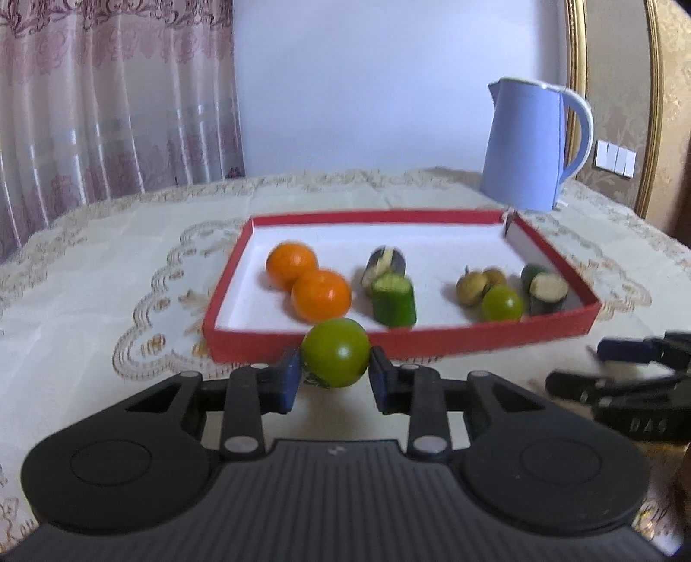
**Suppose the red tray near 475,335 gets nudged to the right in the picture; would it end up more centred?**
no

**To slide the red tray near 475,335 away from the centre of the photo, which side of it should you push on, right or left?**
left

